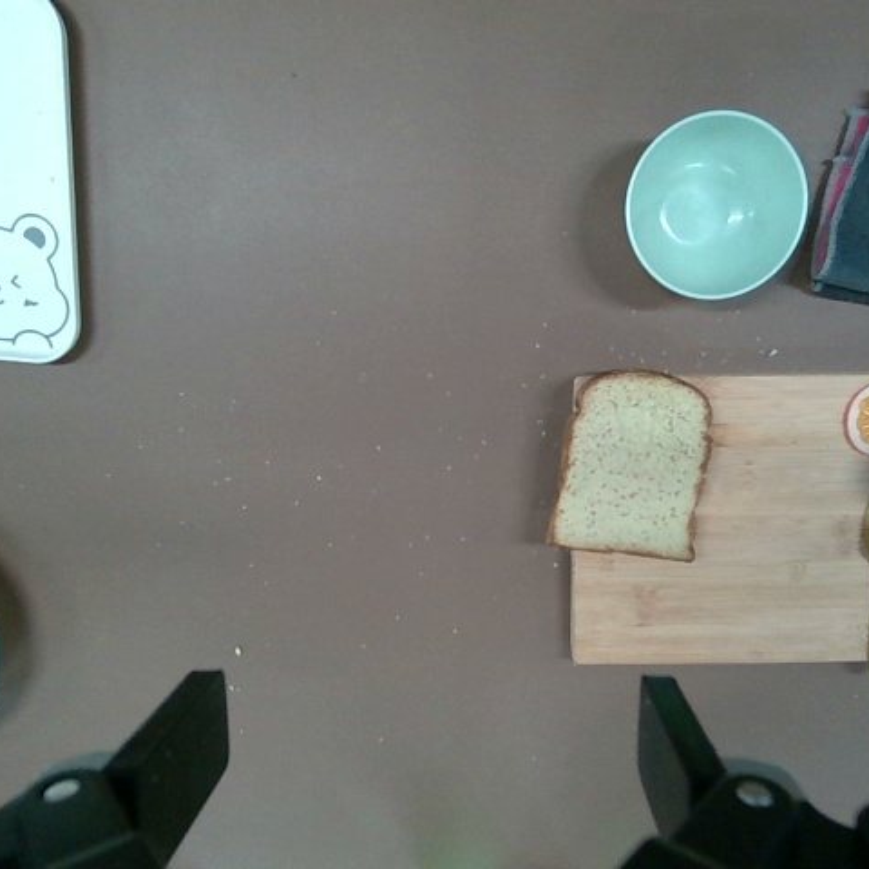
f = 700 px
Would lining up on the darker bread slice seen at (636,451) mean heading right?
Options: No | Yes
Yes
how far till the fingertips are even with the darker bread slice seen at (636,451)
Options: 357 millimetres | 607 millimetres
357 millimetres
